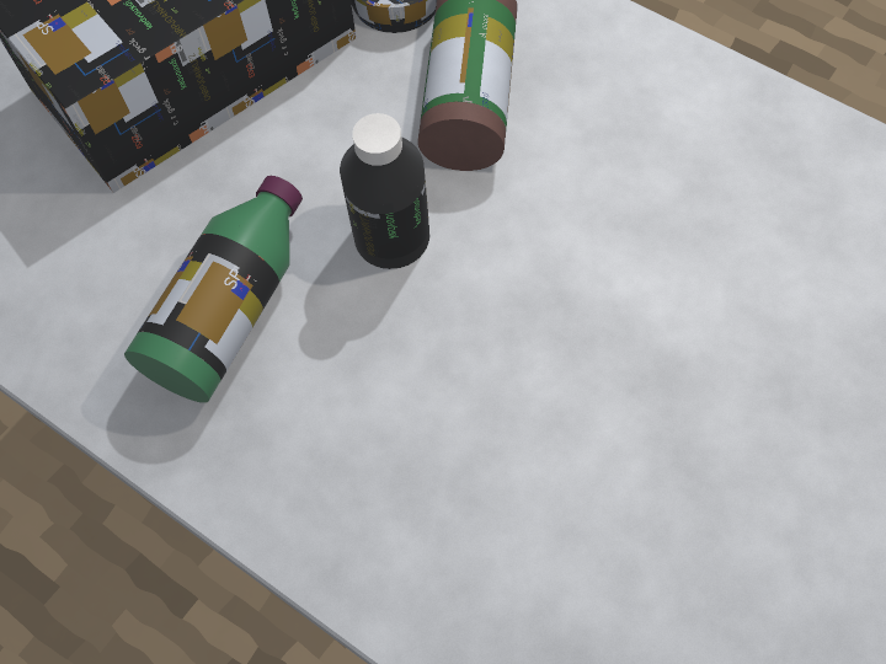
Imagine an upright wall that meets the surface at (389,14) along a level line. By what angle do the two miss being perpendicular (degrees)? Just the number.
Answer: 88
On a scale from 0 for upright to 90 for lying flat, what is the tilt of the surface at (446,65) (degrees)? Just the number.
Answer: 61
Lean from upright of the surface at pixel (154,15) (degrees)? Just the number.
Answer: 90
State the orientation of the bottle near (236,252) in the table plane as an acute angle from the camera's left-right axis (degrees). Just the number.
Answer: 65
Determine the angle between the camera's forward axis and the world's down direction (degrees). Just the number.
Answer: 26
